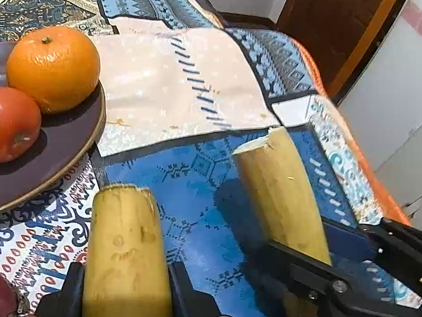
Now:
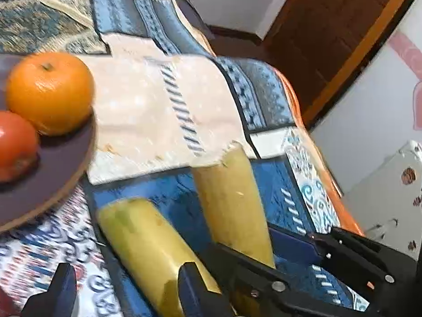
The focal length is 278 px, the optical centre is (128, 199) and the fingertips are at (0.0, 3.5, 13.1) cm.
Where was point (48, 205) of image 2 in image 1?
[54, 181]
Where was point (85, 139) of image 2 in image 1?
[92, 112]
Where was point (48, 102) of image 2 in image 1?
[49, 75]
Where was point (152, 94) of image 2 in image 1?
[163, 65]
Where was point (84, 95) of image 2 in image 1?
[87, 65]
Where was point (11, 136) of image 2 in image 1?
[11, 110]
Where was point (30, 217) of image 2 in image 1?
[33, 195]
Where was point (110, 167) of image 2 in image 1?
[121, 139]
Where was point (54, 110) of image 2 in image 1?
[56, 82]
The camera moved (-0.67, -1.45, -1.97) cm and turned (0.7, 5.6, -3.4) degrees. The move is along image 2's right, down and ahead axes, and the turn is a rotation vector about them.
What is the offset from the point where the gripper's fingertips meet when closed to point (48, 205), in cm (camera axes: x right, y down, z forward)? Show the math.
Match in image 1: (54, 181)
Lens distortion: small
Corrected for the turn = (54, 181) rotated by (-0.7, -5.6, 3.4) degrees = (25, 179)
Parallax in y = 179 - 205 = -26 px
Pixels from centre = 179 - 199 = -20 px
Depth = (focal length × move down - pixels from centre × move ahead) / parallax = (278 × (-1.45) - (-20) × (-1.97)) / (-26) = (-403.1 - 39.4) / (-26) = -442.5 / (-26) = 17.0 cm
Right of the camera = (x - centre x) × depth / focal length = (48 - 128) × 17.0 / 278 = -4.9 cm
Down from the camera = (y - centre y) × depth / focal length = (205 - 199) × 17.0 / 278 = 0.4 cm
From the fingertips = (right, down, depth) - fingertips = (-4.9, 0.4, 17.0) - (0.0, 3.5, 13.1) = (-4.9, -3.1, 3.9) cm
Between the fingers? no
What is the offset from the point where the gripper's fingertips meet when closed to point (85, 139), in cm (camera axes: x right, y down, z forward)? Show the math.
Match in image 1: (92, 112)
Lens distortion: small
Corrected for the turn = (92, 112) rotated by (-0.7, -5.6, 3.4) degrees = (69, 111)
Parallax in y = 111 - 139 = -28 px
Pixels from centre = 111 - 199 = -88 px
Depth = (focal length × move down - pixels from centre × move ahead) / parallax = (278 × (-1.45) - (-88) × (-1.97)) / (-28) = (-403.1 - 173.36) / (-28) = -576.46 / (-28) = 20.6 cm
Right of the camera ≈ -3.3 cm
Down from the camera ≈ -4.6 cm
From the fingertips = (right, down, depth) - fingertips = (-3.3, -4.6, 20.6) - (0.0, 3.5, 13.1) = (-3.3, -8.1, 7.5) cm
Between the fingers? no
